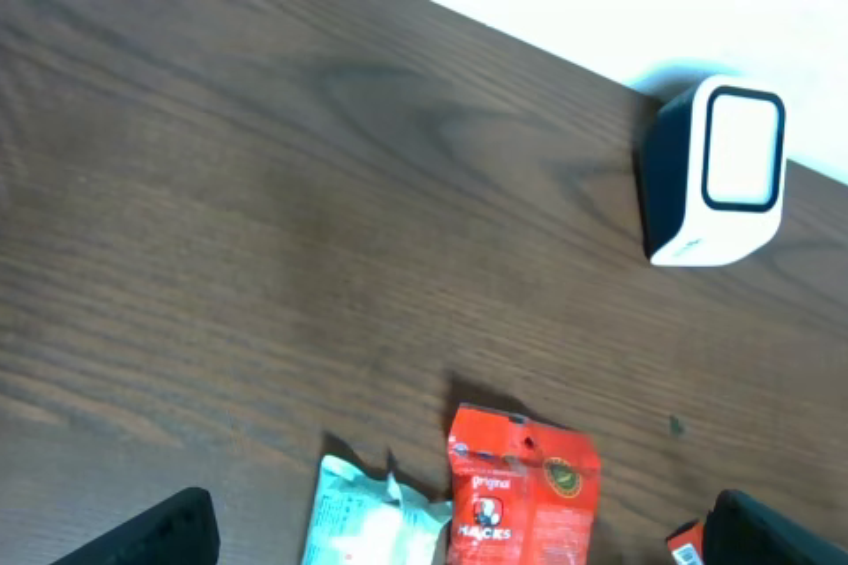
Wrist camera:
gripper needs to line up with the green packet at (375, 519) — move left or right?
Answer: Left
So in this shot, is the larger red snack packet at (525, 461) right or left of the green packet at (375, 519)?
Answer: Right
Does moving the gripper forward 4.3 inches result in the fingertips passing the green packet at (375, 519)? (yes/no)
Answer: No
